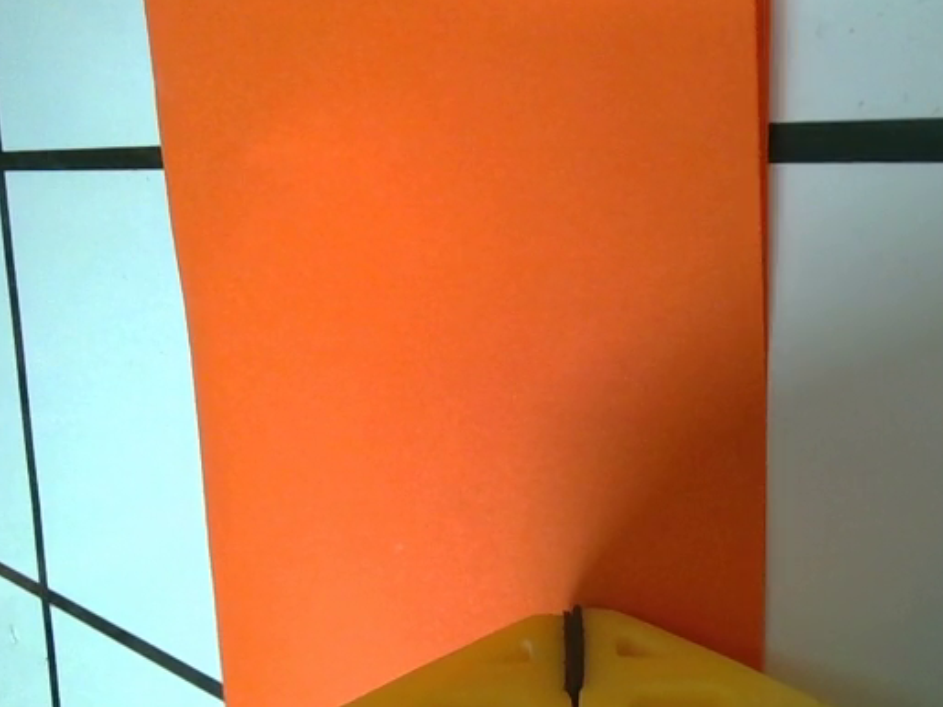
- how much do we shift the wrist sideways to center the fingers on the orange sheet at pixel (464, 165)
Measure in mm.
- 14 mm left
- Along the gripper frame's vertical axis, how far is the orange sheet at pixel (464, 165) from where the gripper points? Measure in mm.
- 57 mm up
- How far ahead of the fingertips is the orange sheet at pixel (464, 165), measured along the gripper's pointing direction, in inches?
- 1.0 in
